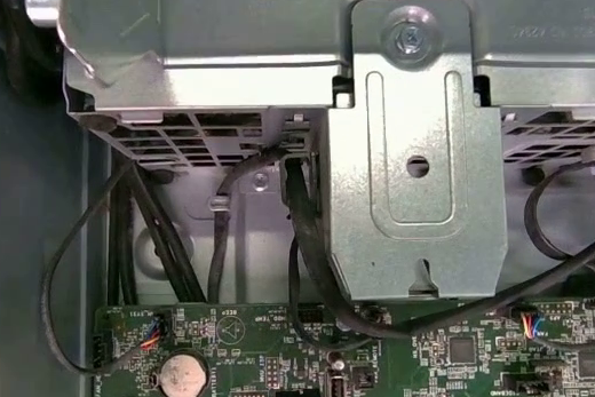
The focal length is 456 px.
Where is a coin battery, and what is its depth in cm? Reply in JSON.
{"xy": [184, 377], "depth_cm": 19.3}
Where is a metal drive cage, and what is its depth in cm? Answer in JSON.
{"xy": [402, 135], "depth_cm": 12.4}
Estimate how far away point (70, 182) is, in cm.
18.4
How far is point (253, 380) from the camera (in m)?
0.199
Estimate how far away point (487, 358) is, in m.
0.201
